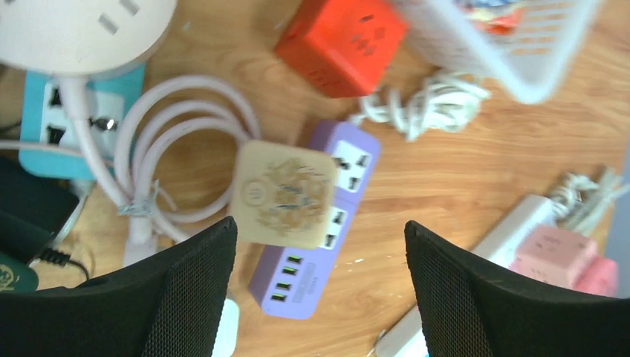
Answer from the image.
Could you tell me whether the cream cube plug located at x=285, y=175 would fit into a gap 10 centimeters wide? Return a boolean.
True
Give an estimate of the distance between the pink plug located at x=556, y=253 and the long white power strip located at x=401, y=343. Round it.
21 centimeters
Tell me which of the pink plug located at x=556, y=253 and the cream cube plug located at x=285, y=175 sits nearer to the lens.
The cream cube plug
